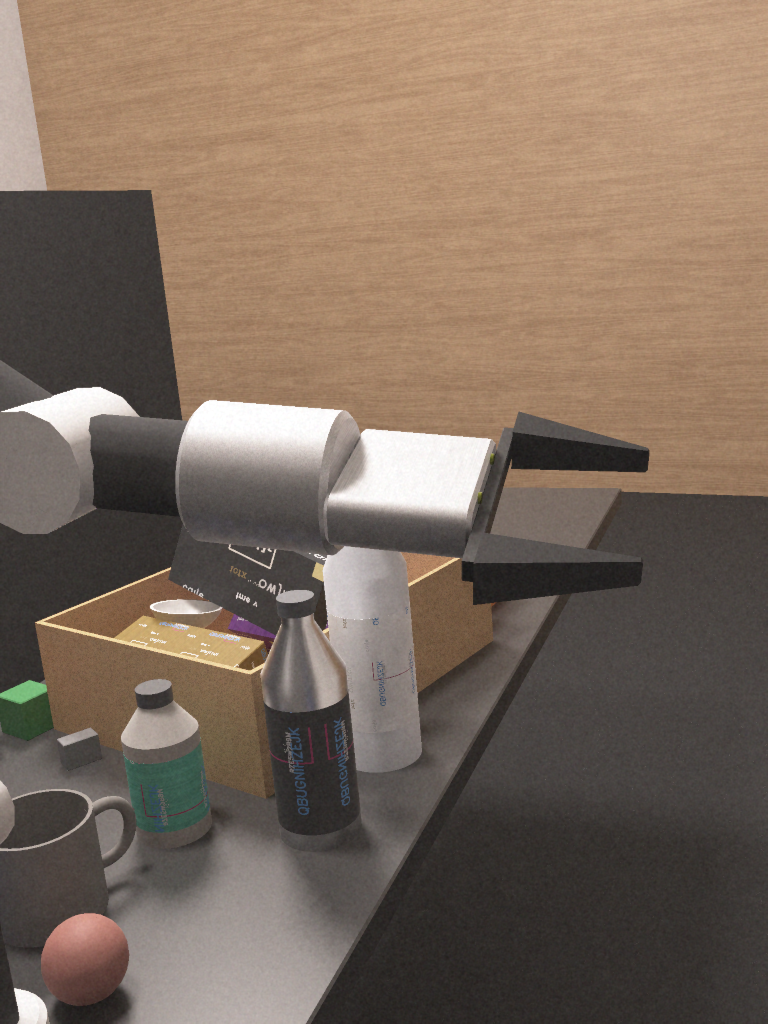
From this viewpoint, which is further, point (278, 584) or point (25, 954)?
point (278, 584)

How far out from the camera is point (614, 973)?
65.75 inches

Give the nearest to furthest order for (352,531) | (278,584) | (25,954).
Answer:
(352,531), (25,954), (278,584)

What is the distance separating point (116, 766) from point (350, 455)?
0.667 metres

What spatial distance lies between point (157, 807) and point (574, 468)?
1.763 ft

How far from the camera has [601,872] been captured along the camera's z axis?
1.925 meters

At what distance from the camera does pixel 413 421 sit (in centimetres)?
477.9

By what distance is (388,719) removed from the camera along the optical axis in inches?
37.89

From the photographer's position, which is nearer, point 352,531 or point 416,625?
point 352,531

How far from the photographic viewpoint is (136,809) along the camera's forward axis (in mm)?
884

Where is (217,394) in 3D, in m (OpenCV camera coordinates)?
(-0.812, -0.573, 5.201)

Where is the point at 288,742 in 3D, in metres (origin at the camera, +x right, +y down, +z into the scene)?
(-0.075, 0.181, 0.837)

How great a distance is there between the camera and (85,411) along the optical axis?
48.8 centimetres

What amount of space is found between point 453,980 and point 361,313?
3.471 metres

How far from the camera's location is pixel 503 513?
1779mm

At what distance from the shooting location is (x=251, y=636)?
122.2cm

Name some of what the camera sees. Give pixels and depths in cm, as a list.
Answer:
- block (79, 749): 103.1 cm
- bottle (310, 731): 83.2 cm

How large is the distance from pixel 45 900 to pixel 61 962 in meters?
0.088
